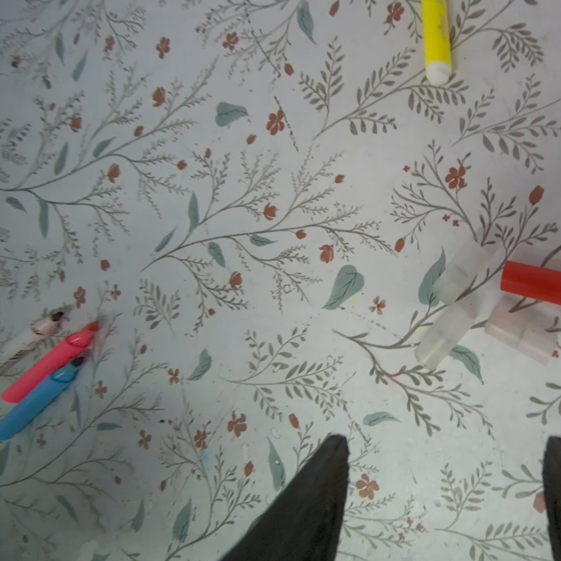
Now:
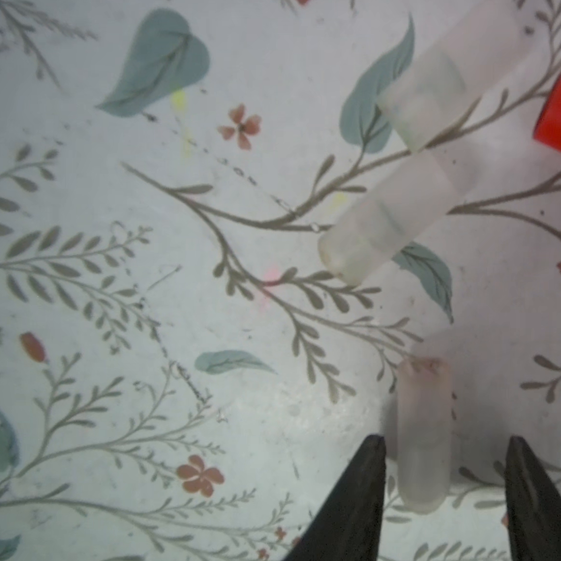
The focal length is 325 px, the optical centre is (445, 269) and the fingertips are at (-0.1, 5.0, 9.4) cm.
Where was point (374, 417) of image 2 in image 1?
[451, 443]
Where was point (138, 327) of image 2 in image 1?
[337, 405]
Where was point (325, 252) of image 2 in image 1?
[418, 356]
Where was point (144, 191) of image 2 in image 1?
[340, 340]
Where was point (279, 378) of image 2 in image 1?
[402, 425]
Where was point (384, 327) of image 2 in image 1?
[449, 391]
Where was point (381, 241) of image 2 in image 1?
[441, 347]
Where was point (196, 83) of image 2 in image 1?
[359, 291]
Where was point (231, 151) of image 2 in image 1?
[374, 316]
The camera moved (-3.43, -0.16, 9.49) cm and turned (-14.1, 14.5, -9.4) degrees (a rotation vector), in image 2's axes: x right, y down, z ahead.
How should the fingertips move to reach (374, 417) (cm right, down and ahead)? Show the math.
Same point in image 1: (451, 443)
Lens distortion: small, but non-square pixels can throw off triangulation
Depth by eye ≈ 9.9 cm
Right of the camera ≈ -2.2 cm
Down from the camera ≈ 4.2 cm
Offset = (right, down, depth) − fingertips = (-2.2, 4.2, 9.9) − (-0.1, 5.0, 9.4) = (-2.1, -0.8, 0.5) cm
Between the fingers? maybe
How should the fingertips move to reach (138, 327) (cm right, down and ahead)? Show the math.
Same point in image 1: (337, 405)
Lens distortion: small
Without the rotation = (337, 405) rotated by (14.1, -14.5, 9.4) degrees = (230, 302)
Disparity in x = 230 − 138 = 92 px
Pixels from centre = 230 − 445 = -215 px
Depth = (focal length × move right − pixels from centre × move ahead) / disparity = (325 × (-3.43) − (-215) × 9.49) / 92 = (-1114.75 − (-2040.35)) / 92 = 925.6 / 92 = 10.1 cm
Right of the camera = (x − centre x) × depth / focal length = (138 − 445) × 10.1 / 325 = -9.5 cm
Down from the camera = (y − centre y) × depth / focal length = (327 − 269) × 10.1 / 325 = 1.8 cm
Offset = (right, down, depth) − fingertips = (-9.5, 1.8, 10.1) − (-0.1, 5.0, 9.4) = (-9.4, -3.2, 0.7) cm
Between the fingers? no
